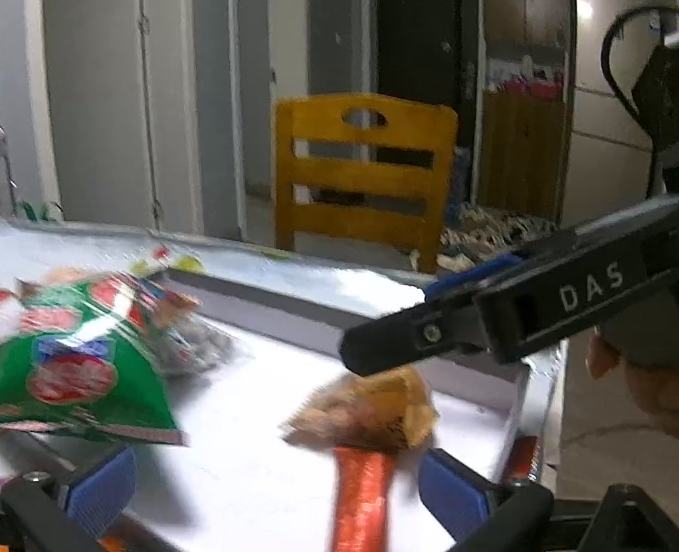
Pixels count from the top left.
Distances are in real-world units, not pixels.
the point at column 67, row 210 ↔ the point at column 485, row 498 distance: 3.15m
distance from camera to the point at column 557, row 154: 3.10m
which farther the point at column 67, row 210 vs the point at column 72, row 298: the point at column 67, row 210
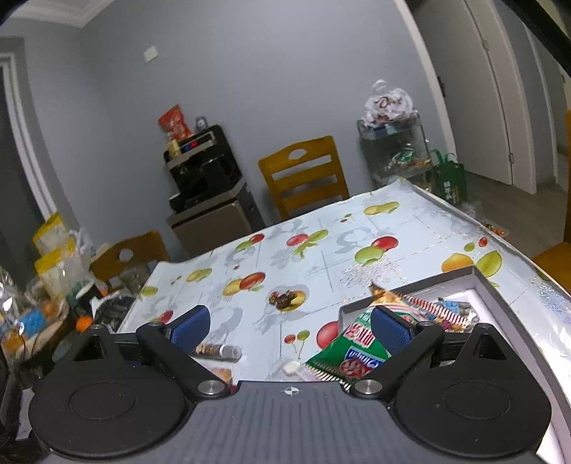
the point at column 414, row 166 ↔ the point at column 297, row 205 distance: 0.70m
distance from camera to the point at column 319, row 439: 0.04m
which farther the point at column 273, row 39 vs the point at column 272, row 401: the point at column 273, row 39
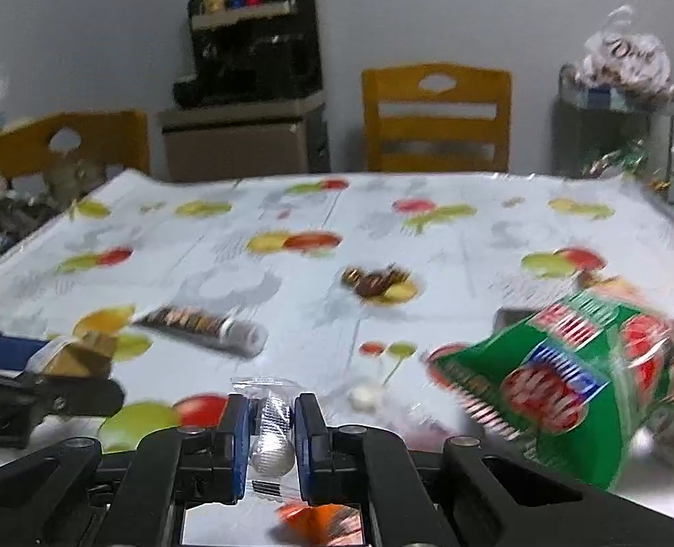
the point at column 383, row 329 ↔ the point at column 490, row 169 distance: 1.13m
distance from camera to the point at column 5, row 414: 0.15m
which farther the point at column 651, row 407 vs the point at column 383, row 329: the point at column 383, row 329
